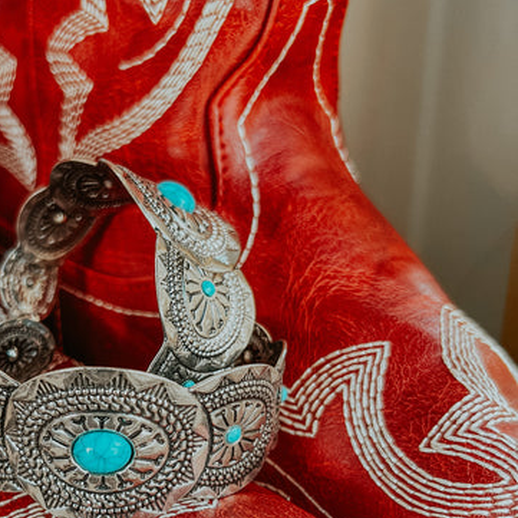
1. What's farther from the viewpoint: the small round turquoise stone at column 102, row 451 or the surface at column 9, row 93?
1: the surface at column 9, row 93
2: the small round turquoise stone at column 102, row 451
1
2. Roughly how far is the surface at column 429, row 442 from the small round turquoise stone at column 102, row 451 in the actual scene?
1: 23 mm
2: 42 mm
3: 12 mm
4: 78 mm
4
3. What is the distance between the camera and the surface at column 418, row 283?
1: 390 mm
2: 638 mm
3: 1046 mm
1
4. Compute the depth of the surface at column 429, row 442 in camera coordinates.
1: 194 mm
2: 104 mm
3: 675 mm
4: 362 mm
4
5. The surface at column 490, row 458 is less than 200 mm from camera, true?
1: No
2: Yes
1
